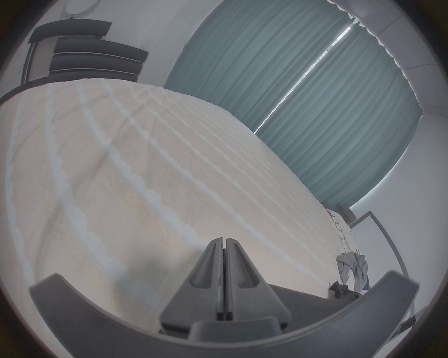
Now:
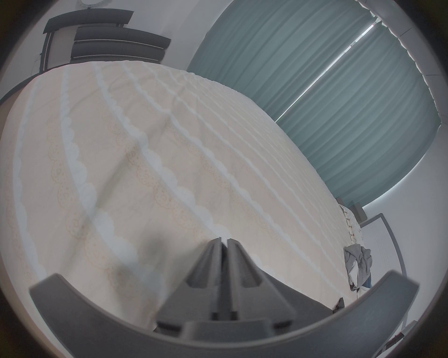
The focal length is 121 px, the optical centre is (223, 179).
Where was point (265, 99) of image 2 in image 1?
[244, 110]
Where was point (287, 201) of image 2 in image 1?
[267, 233]
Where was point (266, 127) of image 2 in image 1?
[243, 140]
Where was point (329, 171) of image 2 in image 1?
[313, 177]
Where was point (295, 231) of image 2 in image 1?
[277, 271]
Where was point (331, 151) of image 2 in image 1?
[313, 156]
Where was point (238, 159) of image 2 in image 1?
[199, 193]
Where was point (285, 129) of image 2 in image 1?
[265, 139]
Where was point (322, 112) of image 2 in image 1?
[301, 119]
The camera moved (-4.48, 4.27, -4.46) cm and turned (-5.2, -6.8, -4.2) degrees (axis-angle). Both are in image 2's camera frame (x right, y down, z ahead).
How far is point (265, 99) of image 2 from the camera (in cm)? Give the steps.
In image 1: (244, 110)
Lens distortion: too large to triangulate
Depth by eye ~ 126.9 cm
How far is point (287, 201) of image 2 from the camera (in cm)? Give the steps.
In image 1: (267, 233)
Lens distortion: too large to triangulate
Depth by eye ~ 26.0 cm
